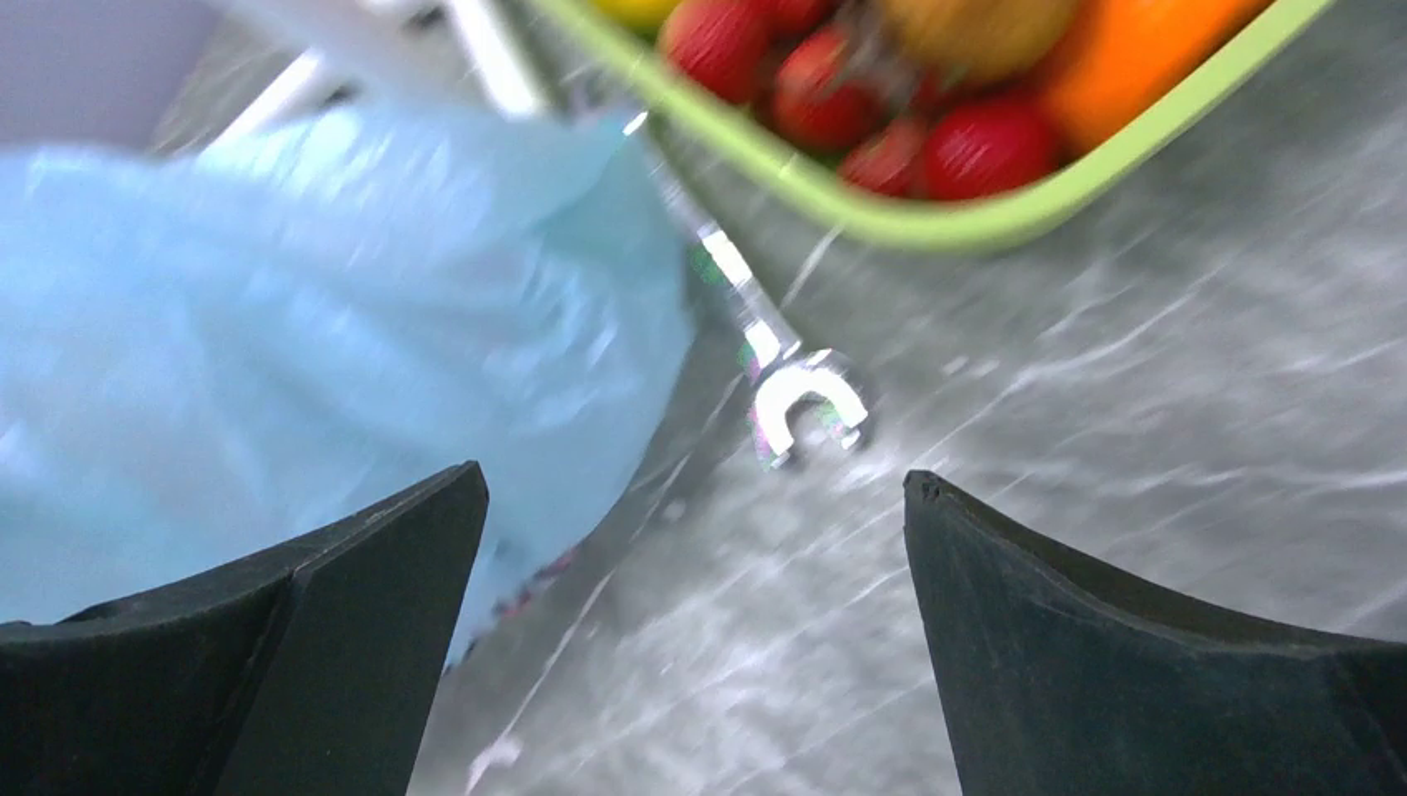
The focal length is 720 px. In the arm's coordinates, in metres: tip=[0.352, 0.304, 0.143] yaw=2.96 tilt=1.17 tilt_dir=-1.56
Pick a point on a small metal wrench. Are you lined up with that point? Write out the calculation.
Small metal wrench: at (798, 400)
Spot straight below the gripper: (848, 527)
Offset right in the image ~ -0.016 m
Offset up in the image ~ 0.049 m
Image right, in the arm's axes = (cos(yaw), sin(yaw)) = (cos(2.96), sin(2.96)) = (-0.984, 0.181)
Image up, in the arm's axes = (-sin(yaw), cos(yaw)) = (-0.181, -0.984)
Move = offset right * image right + offset up * image up = -0.016 * (-0.984, 0.181) + 0.049 * (-0.181, -0.984) = (0.007, -0.051) m
New position = tip + move = (0.352, 0.304) + (0.007, -0.051) = (0.359, 0.253) m
Distance to move = sqrt(0.007**2 + (-0.051)**2) = 0.051 m
Lined up (within 0.02 m)? 0.051 >= 0.02, so no
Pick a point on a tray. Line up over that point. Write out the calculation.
Tray: at (929, 218)
Spot straight below the gripper: (848, 527)
Offset right in the image ~ 0.047 m
Offset up in the image ~ 0.074 m
Image right, in the arm's axes = (cos(yaw), sin(yaw)) = (cos(2.96), sin(2.96)) = (-0.984, 0.181)
Image up, in the arm's axes = (-sin(yaw), cos(yaw)) = (-0.181, -0.984)
Move = offset right * image right + offset up * image up = 0.047 * (-0.984, 0.181) + 0.074 * (-0.181, -0.984) = (-0.060, -0.064) m
New position = tip + move = (0.352, 0.304) + (-0.060, -0.064) = (0.292, 0.240) m
Distance to move = sqrt((-0.060)**2 + (-0.064)**2) = 0.088 m
Lined up before the move (within 0.02 m)? 0.088 >= 0.02, so no
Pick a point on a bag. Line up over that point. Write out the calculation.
Bag: at (301, 332)
Spot straight below the gripper: (848, 527)
Offset right in the image ~ -0.117 m
Offset up in the image ~ 0.048 m
Image right, in the arm's axes = (cos(yaw), sin(yaw)) = (cos(2.96), sin(2.96)) = (-0.984, 0.181)
Image up, in the arm's axes = (-sin(yaw), cos(yaw)) = (-0.181, -0.984)
Move = offset right * image right + offset up * image up = -0.117 * (-0.984, 0.181) + 0.048 * (-0.181, -0.984) = (0.106, -0.068) m
New position = tip + move = (0.352, 0.304) + (0.106, -0.068) = (0.458, 0.236) m
Distance to move = sqrt(0.106**2 + (-0.068)**2) = 0.126 m
Lined up before the move (within 0.02 m)? 0.126 >= 0.02, so no
